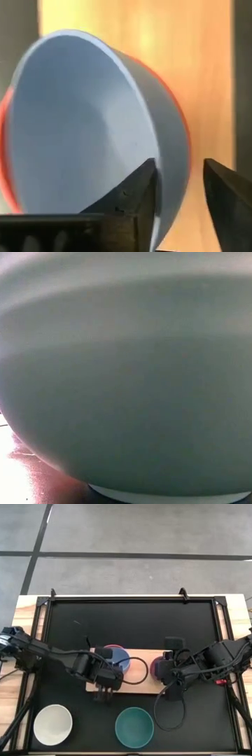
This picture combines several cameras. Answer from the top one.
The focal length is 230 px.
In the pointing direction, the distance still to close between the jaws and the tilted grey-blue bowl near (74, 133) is 9 centimeters.
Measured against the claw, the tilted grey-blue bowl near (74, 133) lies left.
